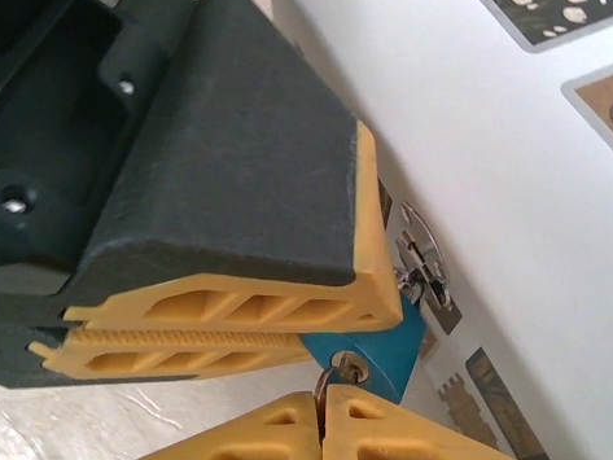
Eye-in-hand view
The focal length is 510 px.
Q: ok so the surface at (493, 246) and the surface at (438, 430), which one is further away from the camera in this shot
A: the surface at (493, 246)
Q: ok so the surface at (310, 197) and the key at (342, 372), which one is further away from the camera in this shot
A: the key at (342, 372)
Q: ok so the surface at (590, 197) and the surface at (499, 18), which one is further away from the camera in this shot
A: the surface at (499, 18)
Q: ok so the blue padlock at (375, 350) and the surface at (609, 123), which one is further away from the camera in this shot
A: the surface at (609, 123)
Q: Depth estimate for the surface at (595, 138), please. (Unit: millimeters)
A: about 120 mm
